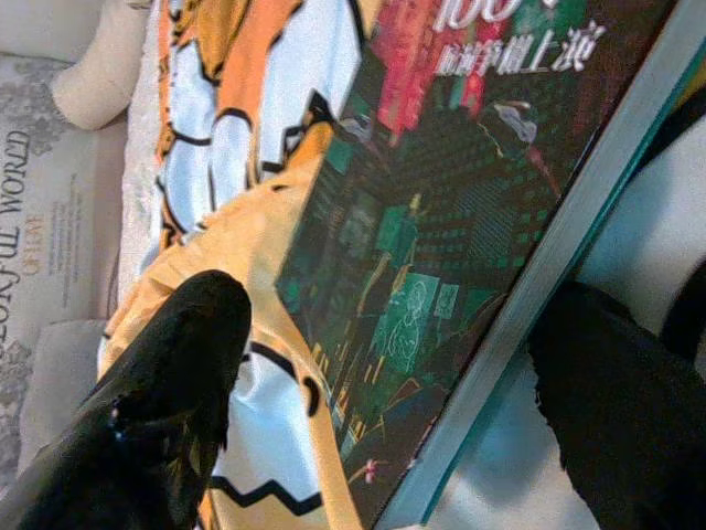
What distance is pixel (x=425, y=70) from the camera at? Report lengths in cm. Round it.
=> 13 centimeters
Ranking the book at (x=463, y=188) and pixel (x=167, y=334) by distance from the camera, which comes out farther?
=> The book at (x=463, y=188)
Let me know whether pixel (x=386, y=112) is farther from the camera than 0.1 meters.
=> Yes
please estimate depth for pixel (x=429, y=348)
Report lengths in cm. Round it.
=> 10 centimeters
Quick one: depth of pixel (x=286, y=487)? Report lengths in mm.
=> 215 millimeters
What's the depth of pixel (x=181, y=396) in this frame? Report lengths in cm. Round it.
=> 6 centimeters
